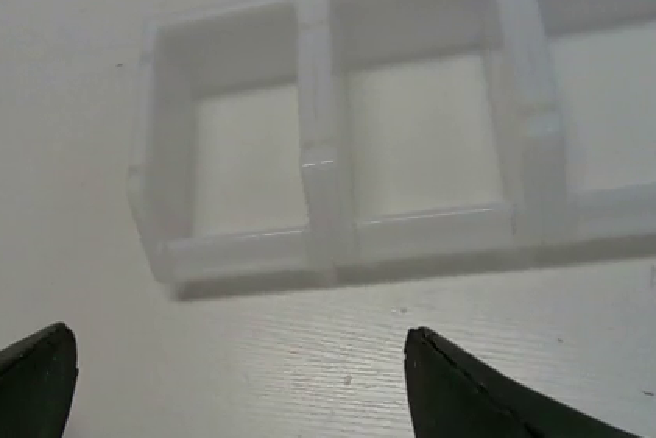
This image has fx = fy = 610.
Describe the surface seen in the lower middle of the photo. It is a pale, whitish surface with faint grain lines and a few small dark specks.
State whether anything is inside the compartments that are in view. Nothing, they look empty.
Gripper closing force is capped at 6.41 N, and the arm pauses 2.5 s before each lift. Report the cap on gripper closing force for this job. The gripper closing force is capped at 6.41 N.
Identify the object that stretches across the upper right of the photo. It is a translucent white plastic tray divided into compartments.
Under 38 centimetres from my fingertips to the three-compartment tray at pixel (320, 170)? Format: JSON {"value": true}
